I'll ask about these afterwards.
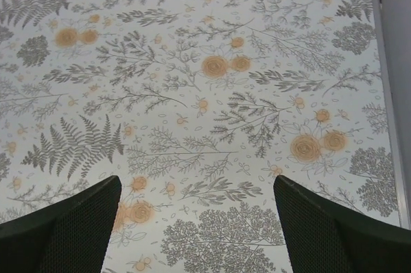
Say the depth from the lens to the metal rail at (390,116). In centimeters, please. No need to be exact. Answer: About 37 cm
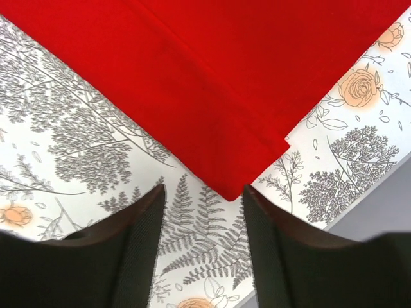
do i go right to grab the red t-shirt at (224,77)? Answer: Yep
